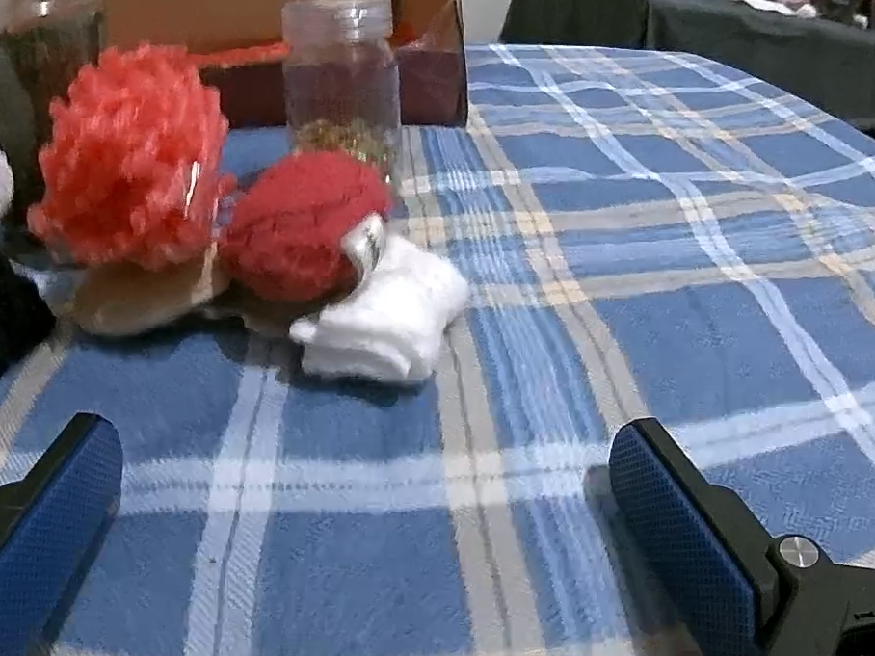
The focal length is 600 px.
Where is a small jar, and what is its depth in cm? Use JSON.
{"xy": [338, 75], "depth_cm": 20.1}
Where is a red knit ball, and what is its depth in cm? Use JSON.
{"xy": [299, 240], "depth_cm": 13.4}
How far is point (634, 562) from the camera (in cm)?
8.9
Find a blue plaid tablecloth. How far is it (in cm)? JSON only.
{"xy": [703, 254], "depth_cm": 18.1}
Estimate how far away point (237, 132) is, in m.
0.295
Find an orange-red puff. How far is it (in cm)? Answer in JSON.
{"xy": [131, 158], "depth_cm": 12.6}
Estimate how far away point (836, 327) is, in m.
0.140
